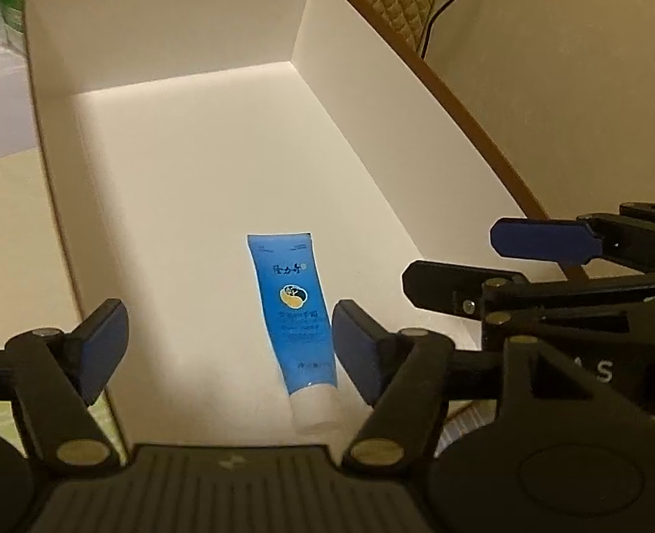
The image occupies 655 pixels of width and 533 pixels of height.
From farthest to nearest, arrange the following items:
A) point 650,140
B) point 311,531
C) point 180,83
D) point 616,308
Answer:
point 650,140, point 180,83, point 616,308, point 311,531

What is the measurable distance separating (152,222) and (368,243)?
158 millimetres

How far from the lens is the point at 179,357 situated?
292 millimetres

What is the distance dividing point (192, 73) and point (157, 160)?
10.2cm

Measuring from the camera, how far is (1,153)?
12.26 inches

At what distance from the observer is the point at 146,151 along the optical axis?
35.3 cm

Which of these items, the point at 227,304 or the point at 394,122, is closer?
the point at 227,304

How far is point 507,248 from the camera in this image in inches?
9.35

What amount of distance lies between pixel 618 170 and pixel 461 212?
501 mm

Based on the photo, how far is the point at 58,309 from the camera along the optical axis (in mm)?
279

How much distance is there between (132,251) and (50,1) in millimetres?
184

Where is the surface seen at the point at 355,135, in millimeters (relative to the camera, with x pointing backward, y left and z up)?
(-413, -25, 109)

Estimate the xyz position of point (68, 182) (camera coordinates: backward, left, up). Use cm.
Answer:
(-31.8, 18.1, 5.6)

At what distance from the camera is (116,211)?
0.322 m

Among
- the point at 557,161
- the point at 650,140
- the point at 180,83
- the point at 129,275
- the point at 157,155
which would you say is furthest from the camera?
the point at 557,161

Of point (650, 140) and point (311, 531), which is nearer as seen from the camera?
point (311, 531)

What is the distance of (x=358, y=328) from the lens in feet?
0.437

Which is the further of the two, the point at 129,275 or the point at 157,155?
the point at 157,155

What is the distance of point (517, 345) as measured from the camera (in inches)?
3.83

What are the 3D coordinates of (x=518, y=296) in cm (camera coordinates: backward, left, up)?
(-14.8, -5.9, -1.1)

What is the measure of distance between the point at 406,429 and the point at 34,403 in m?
0.058

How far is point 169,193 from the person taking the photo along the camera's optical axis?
13.53 inches

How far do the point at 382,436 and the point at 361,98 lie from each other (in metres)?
0.355
